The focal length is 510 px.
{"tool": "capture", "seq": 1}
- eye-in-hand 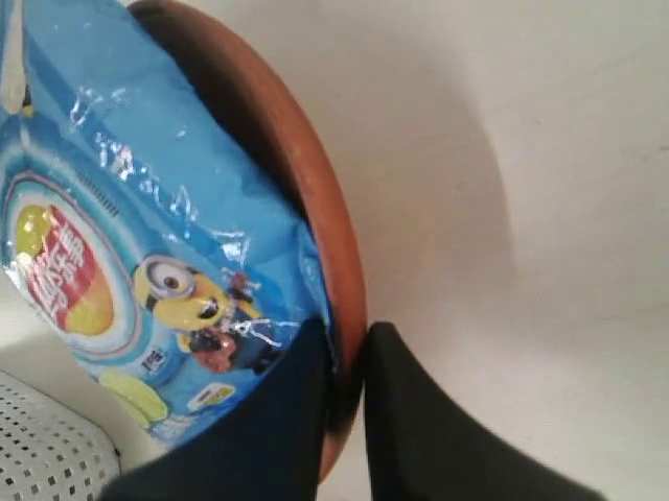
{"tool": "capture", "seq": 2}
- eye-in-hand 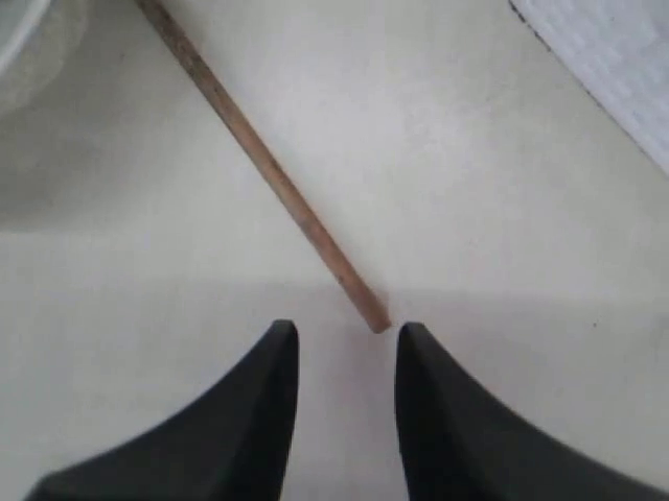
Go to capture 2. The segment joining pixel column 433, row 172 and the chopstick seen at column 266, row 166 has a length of 0.050 m.
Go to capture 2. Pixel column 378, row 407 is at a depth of 0.152 m.
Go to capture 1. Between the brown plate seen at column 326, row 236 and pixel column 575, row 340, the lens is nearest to the brown plate seen at column 326, row 236.
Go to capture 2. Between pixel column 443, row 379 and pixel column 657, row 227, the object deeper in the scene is pixel column 657, row 227.
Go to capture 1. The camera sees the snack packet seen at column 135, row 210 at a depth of 0.117 m.
